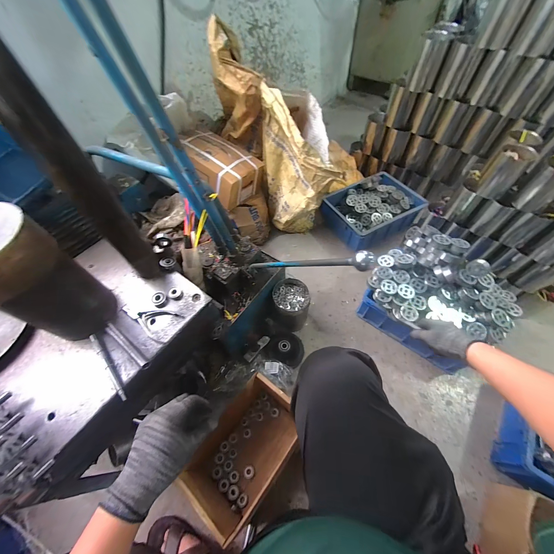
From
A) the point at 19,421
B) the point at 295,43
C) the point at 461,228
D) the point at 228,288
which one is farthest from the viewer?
the point at 295,43

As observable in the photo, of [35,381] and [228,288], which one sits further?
[228,288]

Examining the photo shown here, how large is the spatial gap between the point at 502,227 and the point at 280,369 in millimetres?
915

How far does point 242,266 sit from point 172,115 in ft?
2.143

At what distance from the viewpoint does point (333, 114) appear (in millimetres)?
2208

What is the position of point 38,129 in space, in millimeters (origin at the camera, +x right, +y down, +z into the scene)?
(-322, -199, 333)

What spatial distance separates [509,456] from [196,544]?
2.907 ft

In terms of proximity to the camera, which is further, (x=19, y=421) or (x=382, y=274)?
(x=382, y=274)

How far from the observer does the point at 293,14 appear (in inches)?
54.41

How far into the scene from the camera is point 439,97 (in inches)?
41.18

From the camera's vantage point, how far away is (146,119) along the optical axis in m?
0.467

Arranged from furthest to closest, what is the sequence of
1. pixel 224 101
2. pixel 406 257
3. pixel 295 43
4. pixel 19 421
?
1. pixel 295 43
2. pixel 224 101
3. pixel 406 257
4. pixel 19 421

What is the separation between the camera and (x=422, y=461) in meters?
0.385

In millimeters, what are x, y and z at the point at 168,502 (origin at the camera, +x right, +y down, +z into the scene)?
(-317, 660, 720)

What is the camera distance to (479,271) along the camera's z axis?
723 millimetres

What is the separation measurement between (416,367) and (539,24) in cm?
116.0

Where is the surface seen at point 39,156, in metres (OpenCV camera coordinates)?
(-0.335, -0.170, 0.348)

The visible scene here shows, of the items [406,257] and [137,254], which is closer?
[137,254]

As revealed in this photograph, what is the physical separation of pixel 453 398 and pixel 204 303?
0.893 meters

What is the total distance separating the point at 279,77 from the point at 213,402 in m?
1.833

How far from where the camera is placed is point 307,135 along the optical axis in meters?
1.014

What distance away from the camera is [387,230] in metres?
1.162

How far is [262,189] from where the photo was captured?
1173 millimetres
